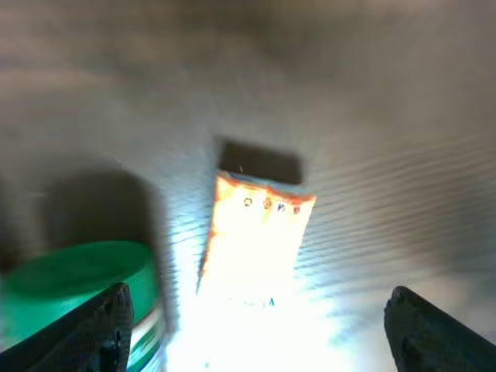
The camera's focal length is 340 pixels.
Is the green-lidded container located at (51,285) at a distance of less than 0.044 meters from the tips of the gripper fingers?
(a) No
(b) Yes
(a) No
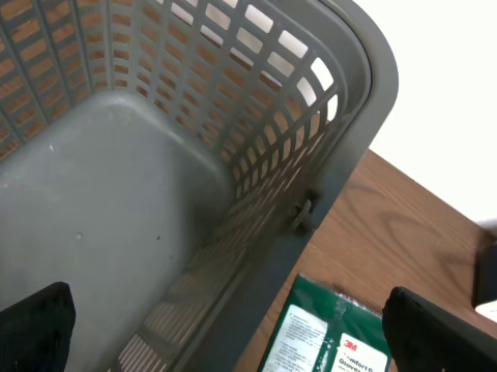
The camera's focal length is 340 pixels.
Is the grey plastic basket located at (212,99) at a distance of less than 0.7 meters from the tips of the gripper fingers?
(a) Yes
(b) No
(a) Yes
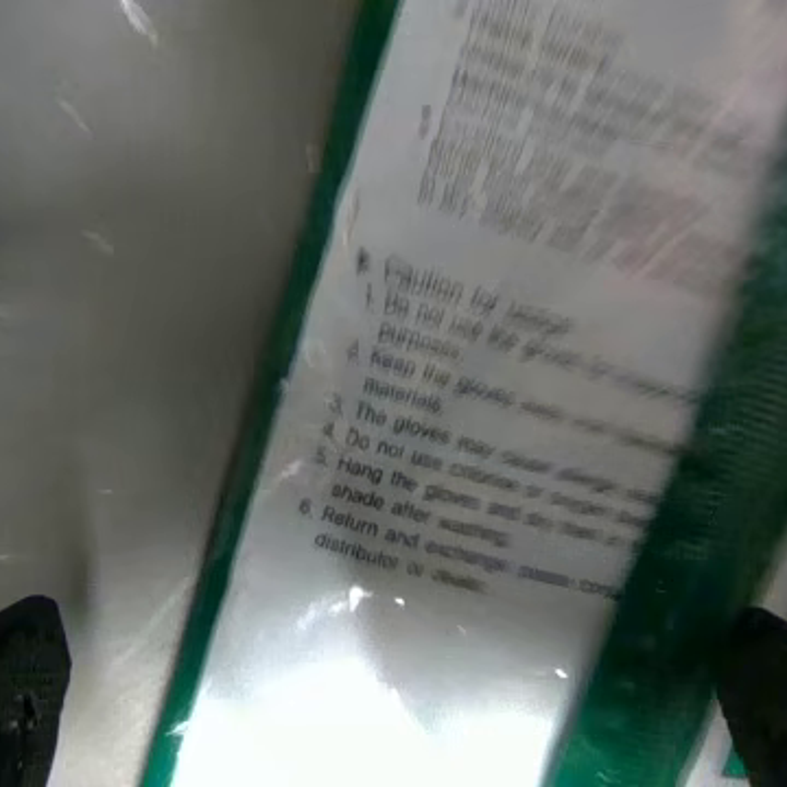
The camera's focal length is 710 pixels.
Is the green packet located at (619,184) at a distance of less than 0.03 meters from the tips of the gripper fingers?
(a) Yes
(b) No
(b) No
